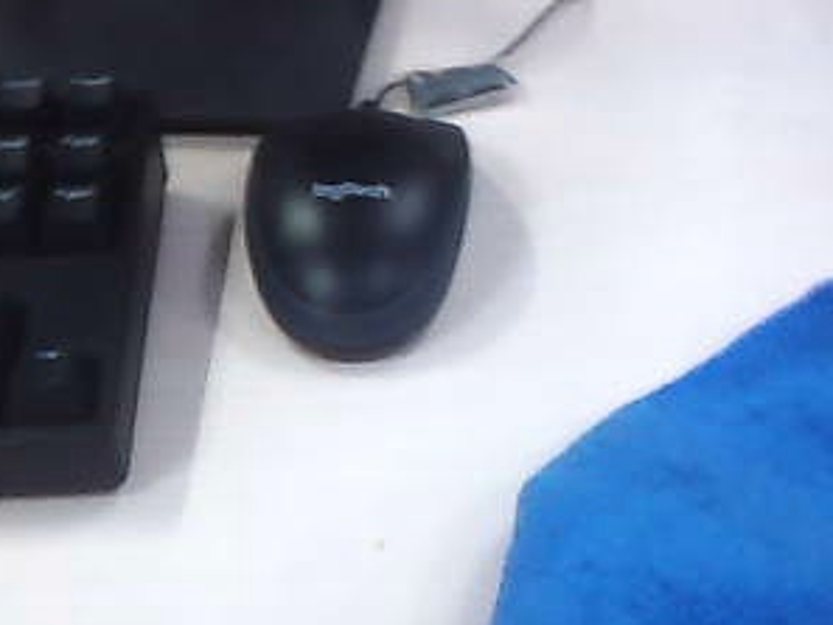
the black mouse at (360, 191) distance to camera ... 32.6 centimetres
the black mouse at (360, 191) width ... 5.6 centimetres
